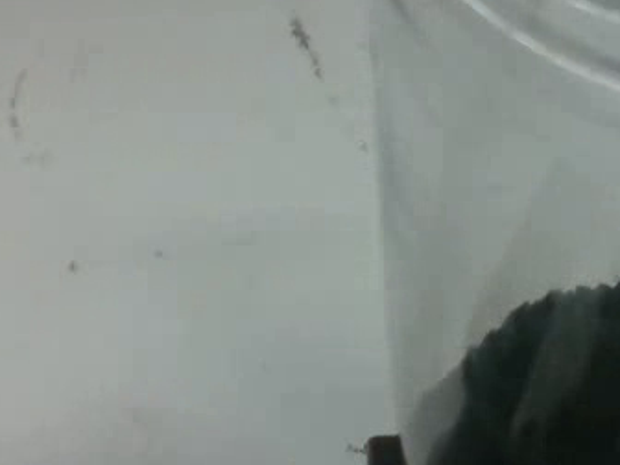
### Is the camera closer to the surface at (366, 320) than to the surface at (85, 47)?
yep

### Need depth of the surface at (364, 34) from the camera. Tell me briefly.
Around 0.451 metres.

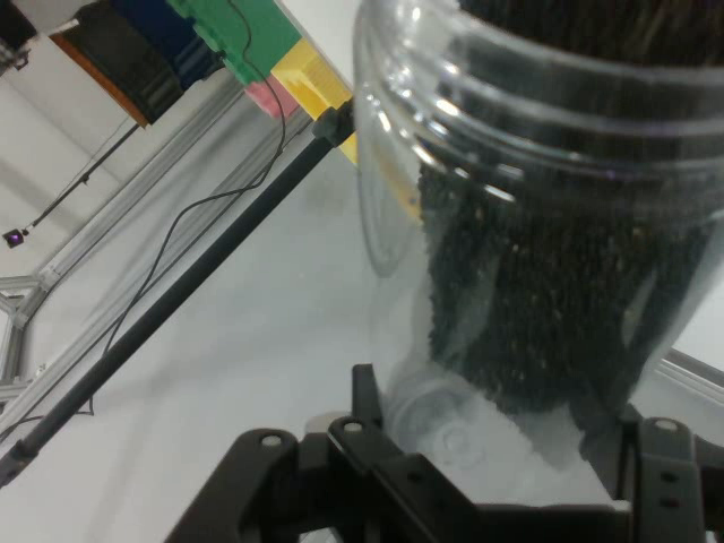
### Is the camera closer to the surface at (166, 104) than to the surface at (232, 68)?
nope

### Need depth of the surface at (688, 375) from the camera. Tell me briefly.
Around 0.701 metres.

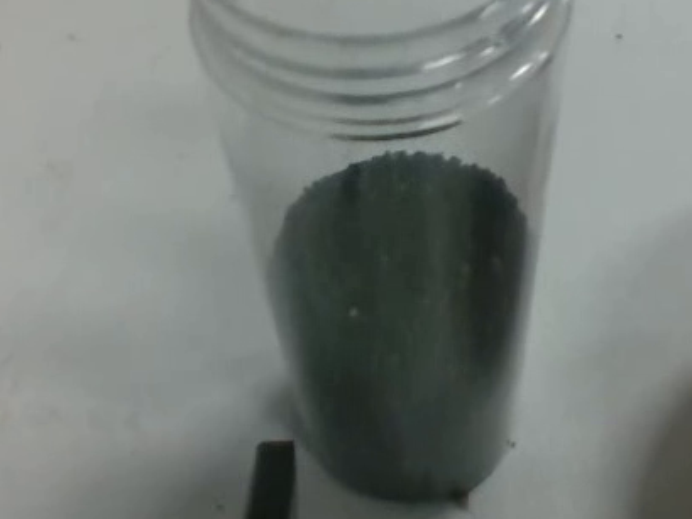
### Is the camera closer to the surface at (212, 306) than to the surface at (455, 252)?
nope

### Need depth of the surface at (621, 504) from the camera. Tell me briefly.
Around 0.285 metres.

